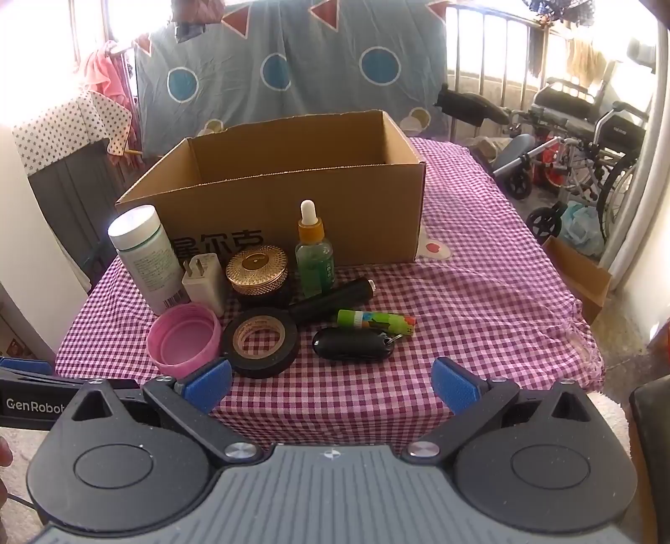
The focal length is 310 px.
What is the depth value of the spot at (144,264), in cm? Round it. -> about 25 cm
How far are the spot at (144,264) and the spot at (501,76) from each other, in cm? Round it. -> about 188 cm
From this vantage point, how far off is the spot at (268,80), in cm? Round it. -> about 134 cm
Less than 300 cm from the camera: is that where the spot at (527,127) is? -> yes
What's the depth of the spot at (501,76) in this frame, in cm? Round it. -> about 126 cm
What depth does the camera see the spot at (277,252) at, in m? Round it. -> about 0.28 m
